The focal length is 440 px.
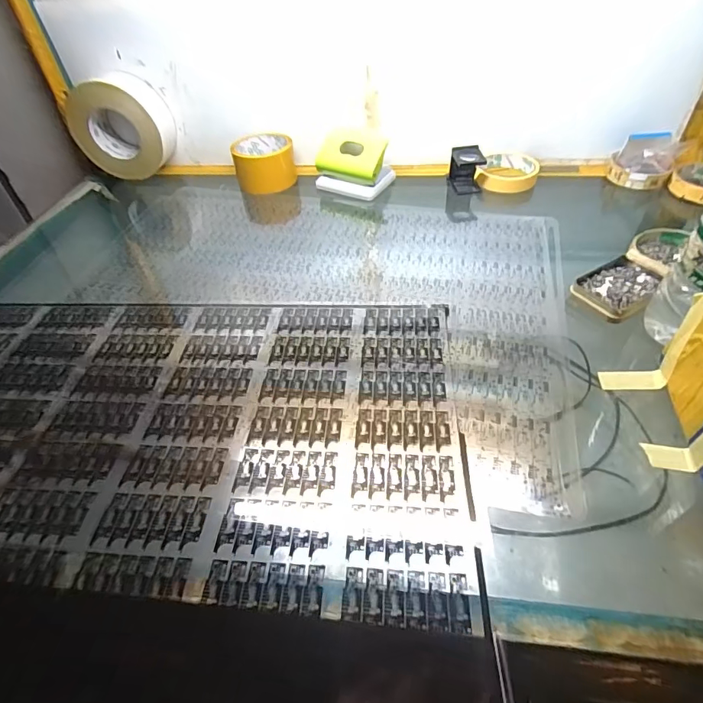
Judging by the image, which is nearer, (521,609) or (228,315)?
(521,609)

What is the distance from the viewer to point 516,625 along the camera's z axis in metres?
0.266

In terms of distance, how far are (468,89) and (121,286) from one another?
59.2 centimetres

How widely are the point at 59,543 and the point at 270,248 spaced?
379mm

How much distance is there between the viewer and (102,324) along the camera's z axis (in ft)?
1.533

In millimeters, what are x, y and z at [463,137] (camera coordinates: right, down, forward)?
(185, -353, 723)

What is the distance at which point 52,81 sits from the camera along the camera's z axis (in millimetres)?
642

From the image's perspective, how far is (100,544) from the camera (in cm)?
30.1

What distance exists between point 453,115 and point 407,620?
0.719m

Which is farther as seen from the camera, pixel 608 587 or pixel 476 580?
pixel 608 587

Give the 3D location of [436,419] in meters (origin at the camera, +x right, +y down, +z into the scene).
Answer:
(0.071, 0.056, 0.364)

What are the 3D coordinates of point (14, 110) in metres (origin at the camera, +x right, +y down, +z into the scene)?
(-0.612, -0.438, 0.796)

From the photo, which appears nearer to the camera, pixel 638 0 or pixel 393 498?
pixel 393 498

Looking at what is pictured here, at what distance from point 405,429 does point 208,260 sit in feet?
1.125

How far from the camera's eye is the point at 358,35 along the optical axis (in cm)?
67.7

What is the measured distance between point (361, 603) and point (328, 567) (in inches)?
1.16

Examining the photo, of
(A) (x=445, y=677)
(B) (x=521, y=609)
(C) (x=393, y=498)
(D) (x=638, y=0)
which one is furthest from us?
(D) (x=638, y=0)

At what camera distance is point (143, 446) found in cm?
35.8

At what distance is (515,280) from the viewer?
1.605 ft

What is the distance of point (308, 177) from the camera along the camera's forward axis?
724mm

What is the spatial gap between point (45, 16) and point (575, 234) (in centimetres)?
85.1

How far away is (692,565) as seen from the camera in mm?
431

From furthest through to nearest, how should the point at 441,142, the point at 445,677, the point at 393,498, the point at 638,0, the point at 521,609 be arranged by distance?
1. the point at 441,142
2. the point at 638,0
3. the point at 445,677
4. the point at 393,498
5. the point at 521,609
